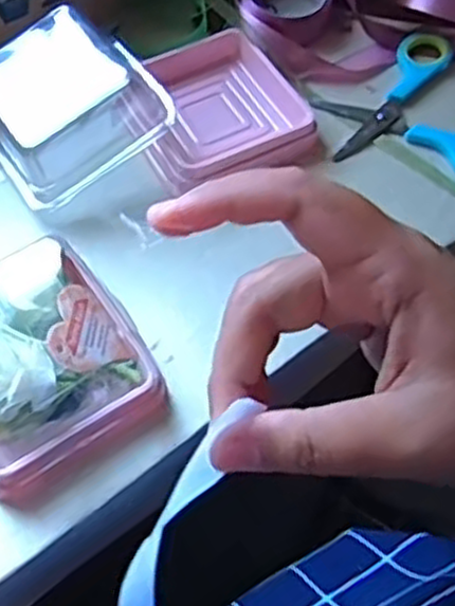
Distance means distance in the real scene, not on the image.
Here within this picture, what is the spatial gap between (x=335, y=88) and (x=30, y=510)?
0.29m

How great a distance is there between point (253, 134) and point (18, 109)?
13.6 cm

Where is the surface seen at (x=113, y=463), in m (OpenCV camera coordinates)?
(-0.052, 0.071, 0.361)

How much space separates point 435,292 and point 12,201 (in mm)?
269

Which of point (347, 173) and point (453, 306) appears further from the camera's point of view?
point (347, 173)

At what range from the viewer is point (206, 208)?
227 mm

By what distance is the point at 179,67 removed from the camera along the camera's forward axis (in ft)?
1.52

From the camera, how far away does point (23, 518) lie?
0.35m

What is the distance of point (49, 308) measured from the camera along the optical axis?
0.36 metres

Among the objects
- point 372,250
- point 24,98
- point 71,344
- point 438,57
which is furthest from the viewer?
point 438,57

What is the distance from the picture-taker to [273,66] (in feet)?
1.48

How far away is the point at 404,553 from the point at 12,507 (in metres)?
0.17

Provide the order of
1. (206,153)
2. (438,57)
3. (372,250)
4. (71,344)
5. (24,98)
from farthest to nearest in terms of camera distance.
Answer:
(438,57) → (206,153) → (24,98) → (71,344) → (372,250)

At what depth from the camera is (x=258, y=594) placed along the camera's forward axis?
1.209 feet

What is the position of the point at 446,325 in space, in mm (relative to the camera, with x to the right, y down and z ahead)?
(61, 5, 232)

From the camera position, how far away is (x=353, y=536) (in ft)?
1.27

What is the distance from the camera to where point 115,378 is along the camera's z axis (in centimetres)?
36.3

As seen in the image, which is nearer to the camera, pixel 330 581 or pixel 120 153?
pixel 330 581

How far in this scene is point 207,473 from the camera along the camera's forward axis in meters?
0.24

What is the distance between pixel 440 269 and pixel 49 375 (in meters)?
0.17

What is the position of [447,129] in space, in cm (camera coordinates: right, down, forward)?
(12.9, -10.4, 46.9)

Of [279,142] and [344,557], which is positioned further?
[279,142]

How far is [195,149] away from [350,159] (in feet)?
0.29
